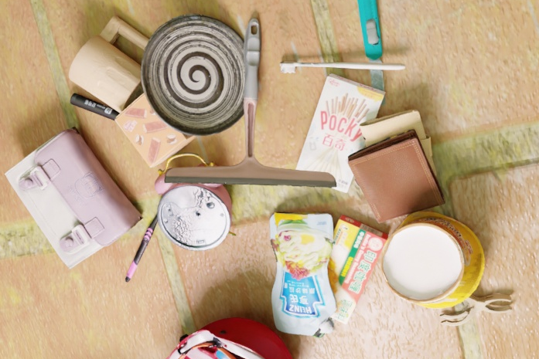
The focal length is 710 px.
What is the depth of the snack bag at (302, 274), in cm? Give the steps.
Opposite edges: (301, 214), (304, 335)
Actual span ≈ 18.6 cm
Span in the image = √((304 - 301)² + (335 - 214)²) = 121 px
Distance = focal length · actual span / span in the image = 710 · 18.6 / 121 = 109.1 cm
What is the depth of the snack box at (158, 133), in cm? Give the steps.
Opposite edges: (132, 101), (174, 154)
Actual span ≈ 10.4 cm
Span in the image = √((174 - 132)² + (154 - 101)²) = 68 px
Distance = focal length · actual span / span in the image = 710 · 10.4 / 68 = 108.6 cm
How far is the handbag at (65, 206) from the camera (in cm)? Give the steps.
Opposite edges: (40, 146), (109, 245)
Actual span ≈ 20.2 cm
Span in the image = √((109 - 40)² + (245 - 146)²) = 121 px
Distance = focal length · actual span / span in the image = 710 · 20.2 / 121 = 118.5 cm
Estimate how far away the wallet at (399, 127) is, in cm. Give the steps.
Opposite edges: (364, 142), (431, 142)
Actual span ≈ 9.5 cm
Span in the image = 431 - 364 = 67 px
Distance = focal length · actual span / span in the image = 710 · 9.5 / 67 = 100.7 cm
